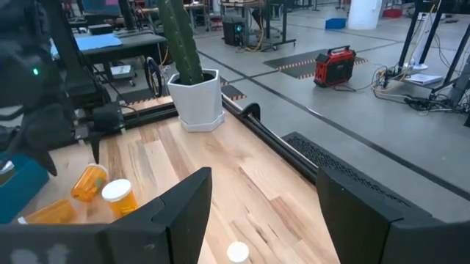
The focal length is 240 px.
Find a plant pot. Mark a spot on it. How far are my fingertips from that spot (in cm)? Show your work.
Where the fingertips would meet: pixel (260, 172), depth ≈ 10.9 cm
Plant pot: pixel (198, 97), depth ≈ 60.9 cm
Ahead = object depth - fingertip depth = 60.9 - 10.9 = 50.0 cm
Right of the fingertips ≈ -11.0 cm
Down from the fingertips ≈ -10.7 cm
Total distance = sqrt(ahead^2 + right^2 + down^2) = sqrt(50.0^2 + (-11.0)^2 + (-10.7)^2) = 52.3 cm
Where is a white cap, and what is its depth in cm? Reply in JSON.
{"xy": [118, 188], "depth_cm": 39.6}
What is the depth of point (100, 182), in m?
0.49
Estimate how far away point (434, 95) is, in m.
2.34
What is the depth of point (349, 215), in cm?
7.4
